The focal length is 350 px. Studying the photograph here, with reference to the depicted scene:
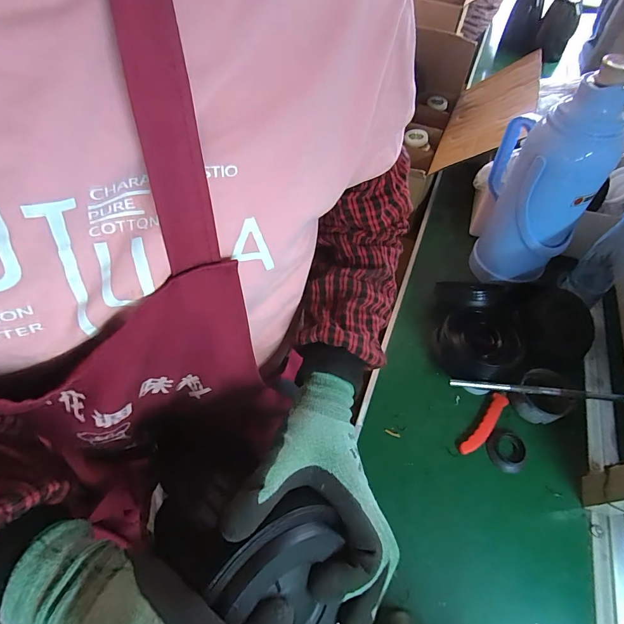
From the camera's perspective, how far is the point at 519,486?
1.605 feet

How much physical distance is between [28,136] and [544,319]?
2.095 feet

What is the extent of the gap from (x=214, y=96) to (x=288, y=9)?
5.5 centimetres

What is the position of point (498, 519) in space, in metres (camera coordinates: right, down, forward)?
(0.252, 0.278, 0.474)

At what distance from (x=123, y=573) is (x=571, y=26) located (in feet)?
6.03

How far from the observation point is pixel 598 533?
454 mm

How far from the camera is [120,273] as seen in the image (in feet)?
0.62

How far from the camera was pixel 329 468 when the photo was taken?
10.37 inches

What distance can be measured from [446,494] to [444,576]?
0.09 metres

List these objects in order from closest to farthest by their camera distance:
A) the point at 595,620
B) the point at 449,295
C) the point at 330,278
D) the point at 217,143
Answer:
1. the point at 217,143
2. the point at 330,278
3. the point at 595,620
4. the point at 449,295

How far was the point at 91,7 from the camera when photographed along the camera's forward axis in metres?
0.13

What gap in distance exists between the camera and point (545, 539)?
0.46 metres

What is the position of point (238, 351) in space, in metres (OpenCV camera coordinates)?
(-0.055, 0.029, 0.279)

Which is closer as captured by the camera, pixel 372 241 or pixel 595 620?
pixel 372 241

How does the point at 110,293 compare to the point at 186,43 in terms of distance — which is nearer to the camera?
the point at 186,43

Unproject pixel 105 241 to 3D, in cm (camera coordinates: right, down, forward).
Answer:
(-10.4, -3.6, 18.9)

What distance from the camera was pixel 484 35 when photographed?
141.0cm

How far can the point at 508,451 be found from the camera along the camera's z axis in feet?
1.66

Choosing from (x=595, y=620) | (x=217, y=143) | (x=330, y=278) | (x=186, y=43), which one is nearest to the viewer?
(x=186, y=43)

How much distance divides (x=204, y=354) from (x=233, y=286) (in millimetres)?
69

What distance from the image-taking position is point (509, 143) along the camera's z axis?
1.821 feet

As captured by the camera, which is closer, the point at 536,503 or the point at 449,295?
the point at 536,503

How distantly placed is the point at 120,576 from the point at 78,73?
0.26 m
